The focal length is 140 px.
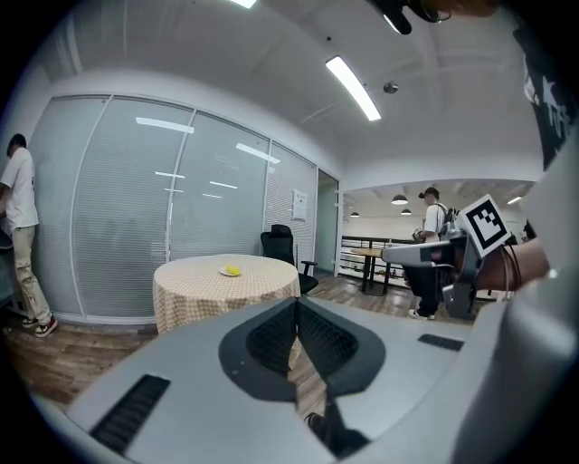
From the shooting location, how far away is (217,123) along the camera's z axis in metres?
1.251

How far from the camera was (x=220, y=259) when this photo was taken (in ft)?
3.649

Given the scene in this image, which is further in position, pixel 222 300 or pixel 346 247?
pixel 346 247

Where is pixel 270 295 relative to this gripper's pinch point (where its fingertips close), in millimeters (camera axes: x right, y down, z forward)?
(-106, 240, 479)

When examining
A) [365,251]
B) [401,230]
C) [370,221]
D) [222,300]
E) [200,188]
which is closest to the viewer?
[222,300]

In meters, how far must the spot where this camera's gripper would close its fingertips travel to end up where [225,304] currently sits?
0.506

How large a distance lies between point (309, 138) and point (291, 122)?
484 millimetres

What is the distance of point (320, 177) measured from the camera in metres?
2.783

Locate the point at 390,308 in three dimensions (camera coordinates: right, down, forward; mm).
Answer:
(1390, 1083, 1531)

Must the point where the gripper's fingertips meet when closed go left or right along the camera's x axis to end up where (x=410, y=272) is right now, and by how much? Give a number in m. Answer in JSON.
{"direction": "right", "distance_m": 0.173}

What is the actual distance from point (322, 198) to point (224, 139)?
2.264 m

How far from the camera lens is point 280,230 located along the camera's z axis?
1742 millimetres

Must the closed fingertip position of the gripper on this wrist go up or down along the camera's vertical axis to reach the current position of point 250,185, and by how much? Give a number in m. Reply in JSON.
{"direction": "up", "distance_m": 0.631}

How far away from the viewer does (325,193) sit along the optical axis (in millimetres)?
3029

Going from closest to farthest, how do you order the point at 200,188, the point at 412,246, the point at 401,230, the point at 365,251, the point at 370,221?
the point at 412,246, the point at 200,188, the point at 365,251, the point at 401,230, the point at 370,221

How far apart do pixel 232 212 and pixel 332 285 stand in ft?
6.992

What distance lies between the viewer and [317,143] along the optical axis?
2496mm

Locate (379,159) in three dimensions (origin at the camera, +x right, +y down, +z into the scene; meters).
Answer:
(1.966, -1.628, 2.543)

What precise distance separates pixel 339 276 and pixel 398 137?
344.5 cm

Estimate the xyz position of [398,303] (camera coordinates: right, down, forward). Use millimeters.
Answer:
(1651, 1104, 1655)

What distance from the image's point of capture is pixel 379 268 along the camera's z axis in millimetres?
2687

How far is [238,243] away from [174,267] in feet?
2.754

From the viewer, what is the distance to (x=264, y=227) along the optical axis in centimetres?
178.1

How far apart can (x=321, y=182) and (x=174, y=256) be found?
290.9 cm

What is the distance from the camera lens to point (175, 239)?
1094 millimetres

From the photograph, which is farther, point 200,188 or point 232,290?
point 200,188

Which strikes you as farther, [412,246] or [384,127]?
[384,127]
